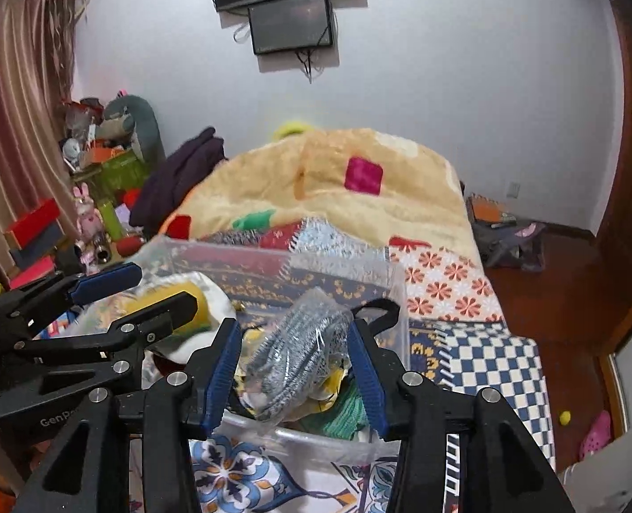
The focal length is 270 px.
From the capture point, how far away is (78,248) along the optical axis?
80.6cm

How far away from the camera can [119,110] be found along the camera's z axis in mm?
1250

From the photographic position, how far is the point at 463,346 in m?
0.244

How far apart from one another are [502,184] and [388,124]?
758 millimetres

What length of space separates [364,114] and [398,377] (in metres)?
1.426

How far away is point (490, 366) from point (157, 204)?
869 mm

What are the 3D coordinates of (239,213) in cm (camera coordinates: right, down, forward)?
(-17.4, -9.9, 60.6)

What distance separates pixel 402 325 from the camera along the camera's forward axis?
0.600 ft

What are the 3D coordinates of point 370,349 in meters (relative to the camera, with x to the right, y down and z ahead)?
(0.020, 0.034, 0.095)

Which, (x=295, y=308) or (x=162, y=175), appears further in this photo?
(x=162, y=175)

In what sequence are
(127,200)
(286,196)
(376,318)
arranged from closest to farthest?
(376,318) < (286,196) < (127,200)

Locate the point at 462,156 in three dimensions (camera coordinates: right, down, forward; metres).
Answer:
(0.808, -0.538, 1.279)

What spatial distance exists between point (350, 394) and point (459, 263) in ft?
1.109

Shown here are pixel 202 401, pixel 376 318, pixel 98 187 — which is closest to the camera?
pixel 202 401

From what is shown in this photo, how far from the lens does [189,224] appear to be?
0.609m

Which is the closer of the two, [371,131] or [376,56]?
[371,131]

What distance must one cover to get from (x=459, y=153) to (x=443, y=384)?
4.649 ft

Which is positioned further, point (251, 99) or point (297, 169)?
point (251, 99)

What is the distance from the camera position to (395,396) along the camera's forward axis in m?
0.073

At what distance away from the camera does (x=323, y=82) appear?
3.908 feet

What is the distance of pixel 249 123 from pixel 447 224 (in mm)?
1256

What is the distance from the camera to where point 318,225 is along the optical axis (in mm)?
461

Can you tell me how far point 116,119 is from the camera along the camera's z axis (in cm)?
124.9
